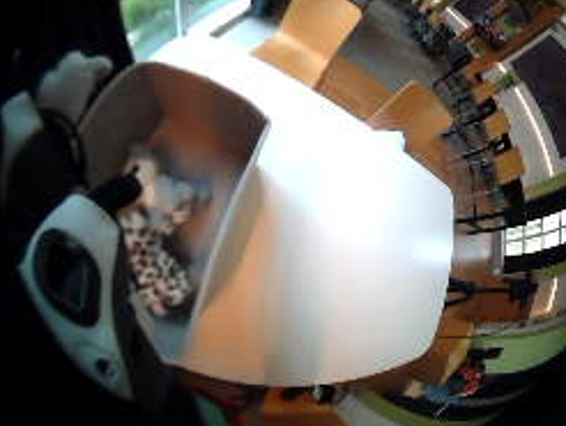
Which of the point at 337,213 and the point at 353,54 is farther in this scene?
the point at 353,54

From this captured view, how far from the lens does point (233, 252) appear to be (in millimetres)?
349

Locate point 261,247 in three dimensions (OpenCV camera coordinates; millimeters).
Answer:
(-45, 71, 361)

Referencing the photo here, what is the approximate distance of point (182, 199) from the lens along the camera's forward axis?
0.30 meters

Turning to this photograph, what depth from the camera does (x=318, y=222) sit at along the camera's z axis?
15.39 inches

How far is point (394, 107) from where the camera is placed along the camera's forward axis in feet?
2.10

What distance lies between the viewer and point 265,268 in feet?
1.17

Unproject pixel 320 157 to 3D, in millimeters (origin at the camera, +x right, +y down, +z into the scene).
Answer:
(95, -139, 417)

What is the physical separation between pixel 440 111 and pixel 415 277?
0.79m

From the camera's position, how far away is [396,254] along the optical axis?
0.43 m

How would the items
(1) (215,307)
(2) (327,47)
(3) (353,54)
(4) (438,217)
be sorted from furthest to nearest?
(3) (353,54) → (2) (327,47) → (4) (438,217) → (1) (215,307)

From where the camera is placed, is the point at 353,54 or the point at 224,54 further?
the point at 353,54

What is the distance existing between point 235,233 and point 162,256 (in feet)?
0.49

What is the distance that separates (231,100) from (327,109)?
0.35 meters

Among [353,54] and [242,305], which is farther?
[353,54]

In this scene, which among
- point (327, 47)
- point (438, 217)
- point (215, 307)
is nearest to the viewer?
point (215, 307)

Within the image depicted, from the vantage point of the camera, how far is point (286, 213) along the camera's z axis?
38.0 centimetres

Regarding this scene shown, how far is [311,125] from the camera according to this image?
42.6 cm

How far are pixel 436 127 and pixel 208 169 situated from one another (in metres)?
1.05

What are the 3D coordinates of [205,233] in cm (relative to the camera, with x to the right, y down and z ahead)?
(-14.0, 4.1, 30.9)

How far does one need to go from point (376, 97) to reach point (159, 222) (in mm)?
2015

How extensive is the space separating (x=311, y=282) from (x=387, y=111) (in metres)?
0.87

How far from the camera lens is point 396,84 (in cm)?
149.8
